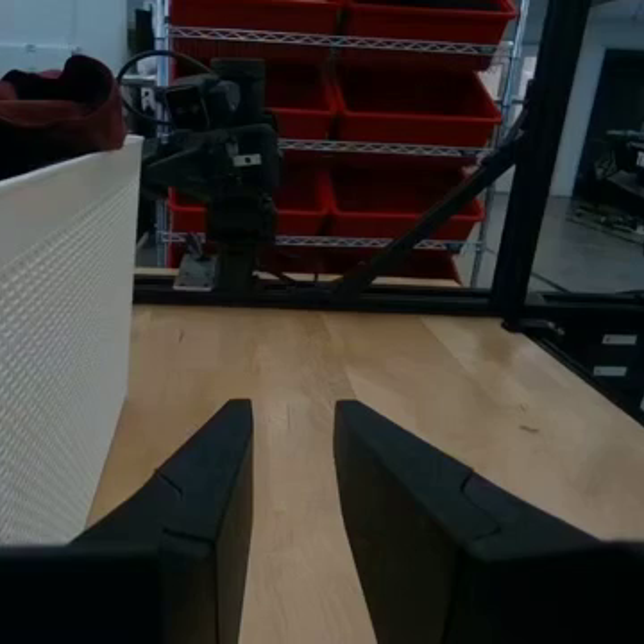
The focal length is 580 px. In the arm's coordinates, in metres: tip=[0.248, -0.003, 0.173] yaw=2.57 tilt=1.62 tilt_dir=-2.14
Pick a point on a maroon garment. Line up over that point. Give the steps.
Maroon garment: pixel (38, 118)
Where the gripper would land: below the image
Offset right in the image ≈ -0.110 m
Offset up in the image ≈ 0.181 m
Image right, in the arm's axes = (cos(yaw), sin(yaw)) = (cos(2.57), sin(2.57)) = (-0.841, 0.541)
Image up, in the arm's axes = (-sin(yaw), cos(yaw)) = (-0.541, -0.841)
Move = offset right × image right + offset up × image up = -0.110 × (-0.841, 0.541) + 0.181 × (-0.541, -0.841) = (-0.005, -0.212) m
Target = tip + move = (0.248, -0.003) + (-0.005, -0.212) = (0.243, -0.215) m
Length of the move = √((-0.005)² + (-0.212)²) = 0.212 m
Lined up before the move (within 0.02 m)? 0.212 ≥ 0.02, so no
